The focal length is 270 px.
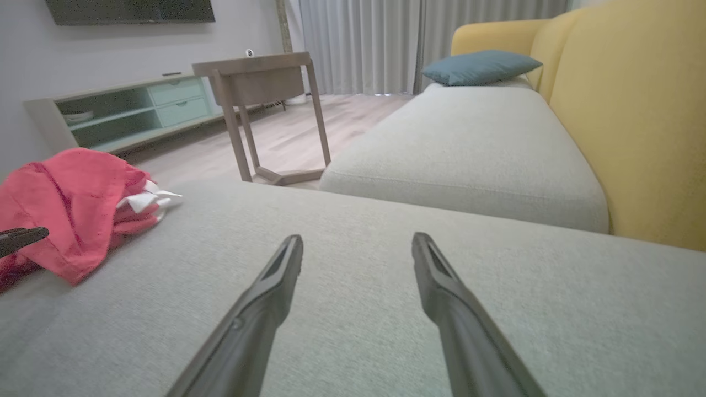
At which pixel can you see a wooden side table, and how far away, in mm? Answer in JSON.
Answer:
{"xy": [263, 85], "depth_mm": 980}

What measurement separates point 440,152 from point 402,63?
10.963 ft

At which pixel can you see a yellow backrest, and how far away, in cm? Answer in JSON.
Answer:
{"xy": [635, 110], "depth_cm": 44.4}

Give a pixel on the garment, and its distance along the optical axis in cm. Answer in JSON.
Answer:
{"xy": [71, 209], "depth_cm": 31.1}

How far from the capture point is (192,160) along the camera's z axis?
6.069 feet

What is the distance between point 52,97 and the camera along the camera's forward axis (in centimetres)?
154.2

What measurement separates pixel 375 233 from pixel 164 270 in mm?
230

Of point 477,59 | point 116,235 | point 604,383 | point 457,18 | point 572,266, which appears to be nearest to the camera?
point 604,383

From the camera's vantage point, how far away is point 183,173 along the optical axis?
1.656m

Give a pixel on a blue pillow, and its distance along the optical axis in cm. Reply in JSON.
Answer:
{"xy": [480, 66], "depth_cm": 135.9}

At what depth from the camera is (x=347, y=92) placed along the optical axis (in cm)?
382.3

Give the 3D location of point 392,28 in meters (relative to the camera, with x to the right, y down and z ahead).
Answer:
(0.466, -2.291, 3.198)

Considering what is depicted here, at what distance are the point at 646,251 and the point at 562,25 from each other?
1.445 meters

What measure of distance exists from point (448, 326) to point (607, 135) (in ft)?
2.287

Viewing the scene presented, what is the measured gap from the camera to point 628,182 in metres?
0.429

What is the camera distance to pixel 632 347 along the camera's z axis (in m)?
0.171

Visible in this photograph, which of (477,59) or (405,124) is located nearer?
(405,124)

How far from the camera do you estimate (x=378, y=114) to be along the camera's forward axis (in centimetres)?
257.8

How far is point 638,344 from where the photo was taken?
172 millimetres

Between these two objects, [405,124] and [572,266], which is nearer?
[572,266]

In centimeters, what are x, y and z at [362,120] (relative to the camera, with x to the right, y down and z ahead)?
(7.8, -89.8, 243.0)
